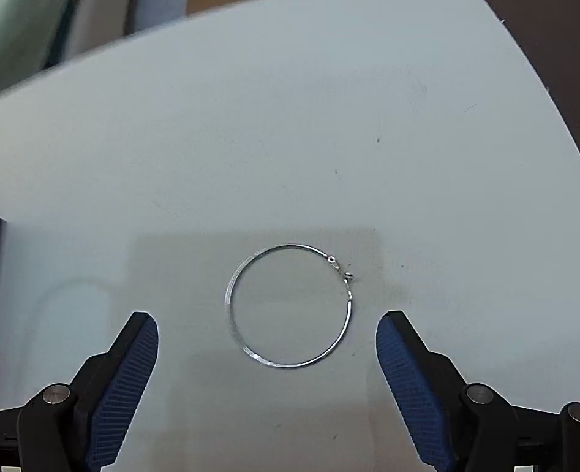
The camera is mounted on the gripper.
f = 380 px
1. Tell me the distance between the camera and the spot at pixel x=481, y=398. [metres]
About 0.074 m.
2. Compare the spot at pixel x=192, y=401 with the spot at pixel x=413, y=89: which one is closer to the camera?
The spot at pixel x=192, y=401.
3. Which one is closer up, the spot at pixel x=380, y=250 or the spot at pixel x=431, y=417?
The spot at pixel x=431, y=417.
